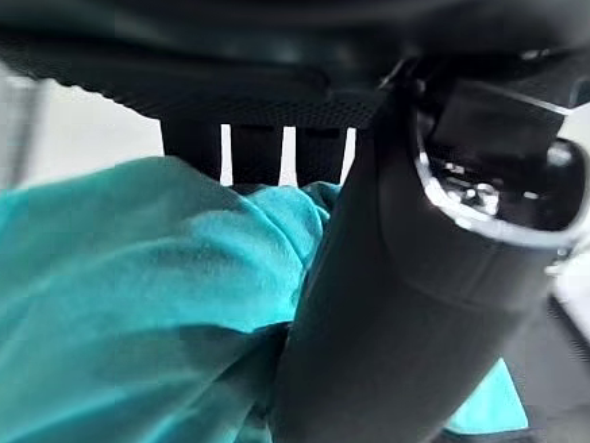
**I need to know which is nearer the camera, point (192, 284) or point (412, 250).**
point (412, 250)

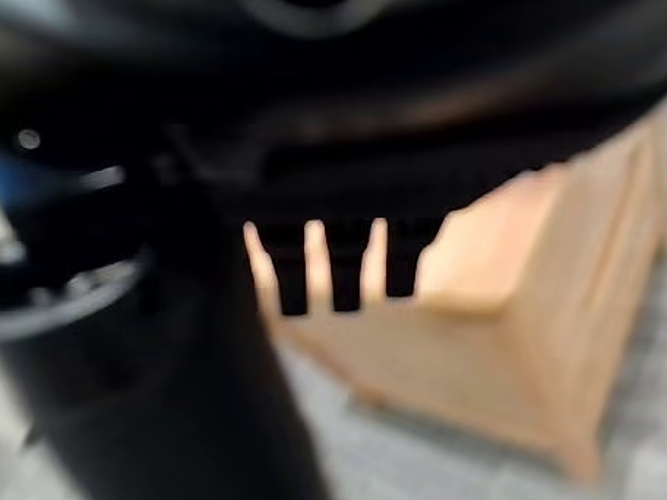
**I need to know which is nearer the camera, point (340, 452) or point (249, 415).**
point (249, 415)

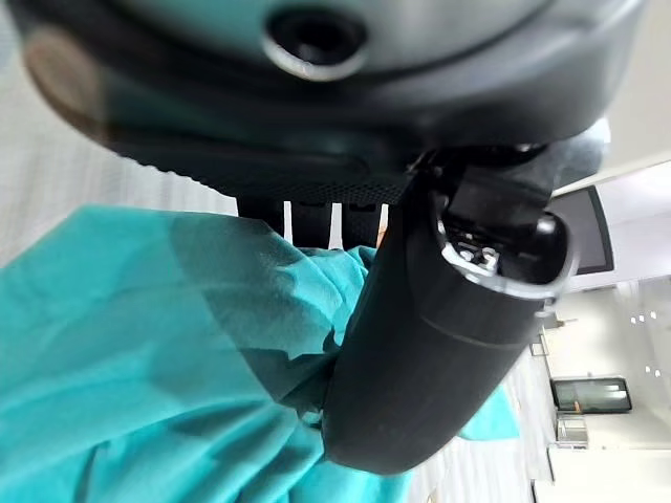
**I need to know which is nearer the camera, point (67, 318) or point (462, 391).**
point (462, 391)

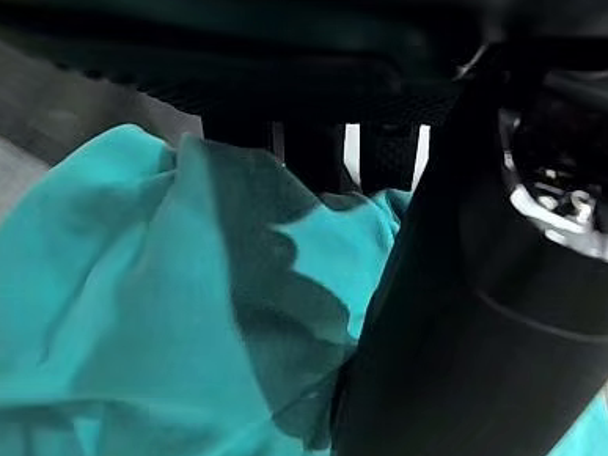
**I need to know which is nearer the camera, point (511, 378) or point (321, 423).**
point (511, 378)

